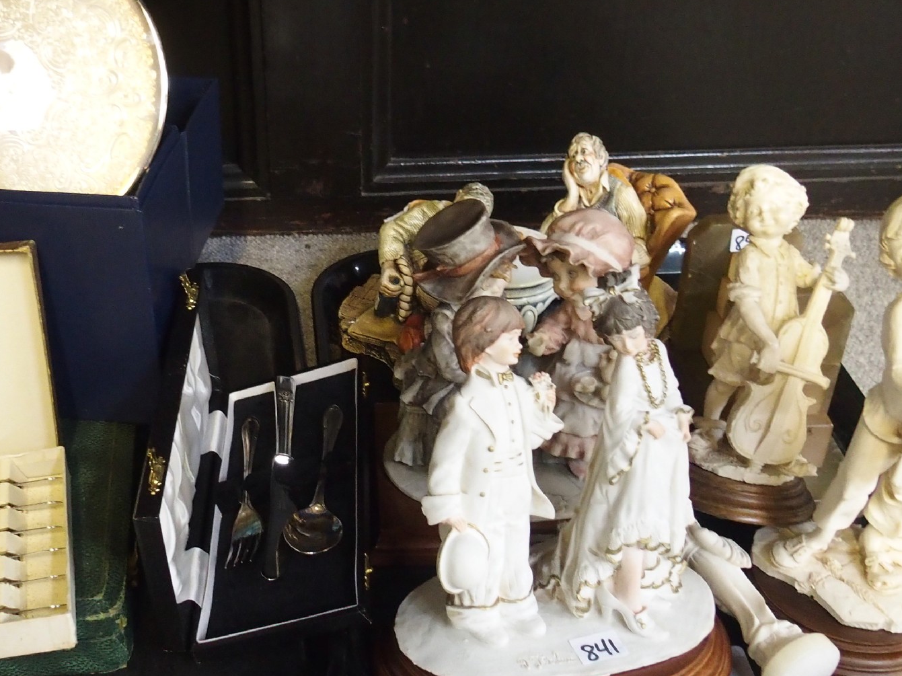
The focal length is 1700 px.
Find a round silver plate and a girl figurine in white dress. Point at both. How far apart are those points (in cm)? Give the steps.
Round silver plate: pixel (9, 69), depth ≈ 116.8 cm
Girl figurine in white dress: pixel (629, 479), depth ≈ 95.9 cm
Offset in the image plane ≈ 47.0 cm
Depth offset = 116.8 - 95.9 = 20.9 cm
Straight-line distance = √(offset in the image plane² + depth offset²) = √(47.0² + 20.9²) = 51.4 cm
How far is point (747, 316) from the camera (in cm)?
107.6
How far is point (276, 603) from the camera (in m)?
1.046
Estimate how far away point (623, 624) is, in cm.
101.3
